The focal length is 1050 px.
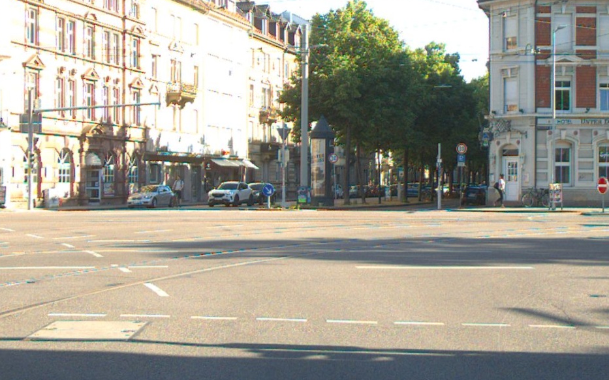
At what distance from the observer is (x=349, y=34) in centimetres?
6848

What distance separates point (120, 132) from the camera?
239ft

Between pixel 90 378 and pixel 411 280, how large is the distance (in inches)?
310

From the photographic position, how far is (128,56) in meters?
73.6

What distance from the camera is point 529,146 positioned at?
5776cm

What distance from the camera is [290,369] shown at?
26.8 feet

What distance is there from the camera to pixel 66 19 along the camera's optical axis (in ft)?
215

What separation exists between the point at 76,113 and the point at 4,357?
198 feet

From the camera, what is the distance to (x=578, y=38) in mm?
57717

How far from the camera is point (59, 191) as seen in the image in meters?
63.6

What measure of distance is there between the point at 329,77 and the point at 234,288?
5420cm

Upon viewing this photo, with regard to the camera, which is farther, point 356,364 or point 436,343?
point 436,343

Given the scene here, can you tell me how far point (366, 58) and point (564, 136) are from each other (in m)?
16.9

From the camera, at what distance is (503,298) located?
12806 mm

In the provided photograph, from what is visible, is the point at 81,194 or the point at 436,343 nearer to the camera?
the point at 436,343

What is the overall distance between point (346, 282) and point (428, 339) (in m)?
4.91

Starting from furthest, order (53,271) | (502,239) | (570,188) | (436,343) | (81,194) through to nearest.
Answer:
(81,194) > (570,188) > (502,239) > (53,271) > (436,343)

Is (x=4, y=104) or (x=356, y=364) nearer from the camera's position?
(x=356, y=364)

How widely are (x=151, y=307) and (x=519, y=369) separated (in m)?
4.55

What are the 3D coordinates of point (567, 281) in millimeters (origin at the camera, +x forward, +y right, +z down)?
(15005, 3751, 1237)

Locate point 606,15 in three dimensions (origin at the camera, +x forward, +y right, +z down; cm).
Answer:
(5785, 1663, -918)

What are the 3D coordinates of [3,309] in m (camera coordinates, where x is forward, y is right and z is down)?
(11.04, -3.14, 1.19)

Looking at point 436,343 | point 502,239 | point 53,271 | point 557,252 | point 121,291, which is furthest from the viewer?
point 502,239
